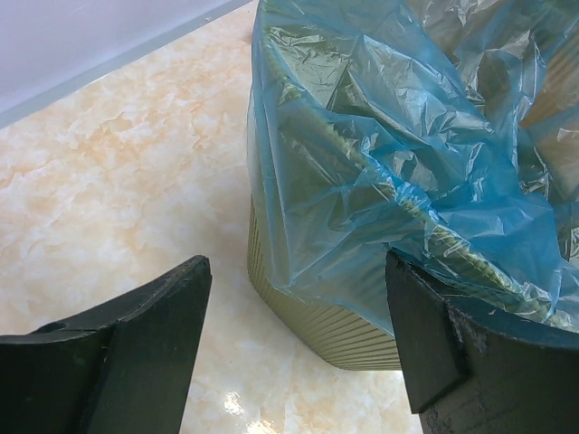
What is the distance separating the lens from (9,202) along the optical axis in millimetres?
386

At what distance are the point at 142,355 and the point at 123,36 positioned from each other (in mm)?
574

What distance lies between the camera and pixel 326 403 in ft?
1.19

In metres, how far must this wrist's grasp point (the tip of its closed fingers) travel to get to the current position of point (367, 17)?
0.15

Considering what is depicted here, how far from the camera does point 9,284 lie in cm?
35.0

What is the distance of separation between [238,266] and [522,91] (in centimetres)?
31.1

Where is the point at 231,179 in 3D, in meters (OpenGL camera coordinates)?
(-0.081, 0.049, -0.458)

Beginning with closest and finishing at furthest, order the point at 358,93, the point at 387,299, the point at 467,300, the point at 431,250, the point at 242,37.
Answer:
1. the point at 467,300
2. the point at 431,250
3. the point at 387,299
4. the point at 358,93
5. the point at 242,37

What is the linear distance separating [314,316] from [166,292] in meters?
0.21

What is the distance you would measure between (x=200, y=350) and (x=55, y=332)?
316mm

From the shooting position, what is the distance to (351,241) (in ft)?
0.47

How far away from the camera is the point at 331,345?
12.54 inches

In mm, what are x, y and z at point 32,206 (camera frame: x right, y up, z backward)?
(-292, 12, -389)

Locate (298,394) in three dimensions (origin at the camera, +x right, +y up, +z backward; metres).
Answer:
(0.004, -0.181, -0.360)

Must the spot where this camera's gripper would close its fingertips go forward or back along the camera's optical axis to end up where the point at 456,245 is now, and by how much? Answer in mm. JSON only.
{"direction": "back", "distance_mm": 35}

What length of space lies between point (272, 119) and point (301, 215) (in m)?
0.04

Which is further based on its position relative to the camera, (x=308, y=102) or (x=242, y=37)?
(x=242, y=37)

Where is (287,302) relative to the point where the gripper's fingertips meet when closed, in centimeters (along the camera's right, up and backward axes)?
(-0.7, -5.9, -17.7)

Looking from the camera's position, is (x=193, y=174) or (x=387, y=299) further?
(x=193, y=174)

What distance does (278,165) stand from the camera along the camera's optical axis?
0.504 feet

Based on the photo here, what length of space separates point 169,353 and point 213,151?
0.40 m

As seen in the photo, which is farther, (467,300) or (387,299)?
(387,299)

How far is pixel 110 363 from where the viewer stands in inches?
2.81

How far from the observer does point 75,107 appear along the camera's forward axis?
18.05 inches

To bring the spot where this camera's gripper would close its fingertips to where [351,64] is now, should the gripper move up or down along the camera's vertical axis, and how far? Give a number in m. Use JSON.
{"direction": "up", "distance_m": 0.097}

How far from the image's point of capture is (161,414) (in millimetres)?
97

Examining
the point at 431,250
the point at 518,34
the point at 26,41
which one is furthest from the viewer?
the point at 26,41
